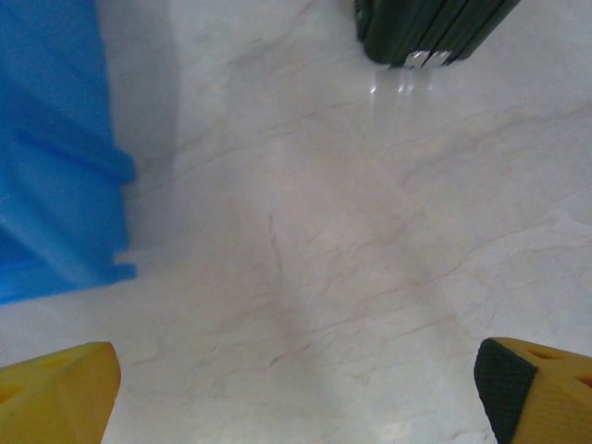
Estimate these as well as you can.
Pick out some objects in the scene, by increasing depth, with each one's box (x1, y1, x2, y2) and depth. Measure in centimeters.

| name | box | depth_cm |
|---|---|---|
| blue plastic bin | [0, 0, 135, 303] | 15.1 |
| black plastic object | [354, 0, 520, 68] | 17.7 |

